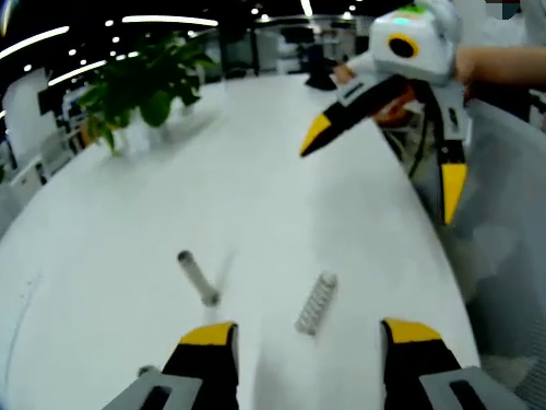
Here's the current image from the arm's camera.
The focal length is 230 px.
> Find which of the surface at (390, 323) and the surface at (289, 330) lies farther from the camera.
surface at (289, 330)
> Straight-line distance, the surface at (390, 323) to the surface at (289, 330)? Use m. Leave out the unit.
0.089
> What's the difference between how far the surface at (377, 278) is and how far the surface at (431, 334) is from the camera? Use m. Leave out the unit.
0.108
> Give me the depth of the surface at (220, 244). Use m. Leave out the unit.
0.236
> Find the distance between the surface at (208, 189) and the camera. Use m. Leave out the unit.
0.326
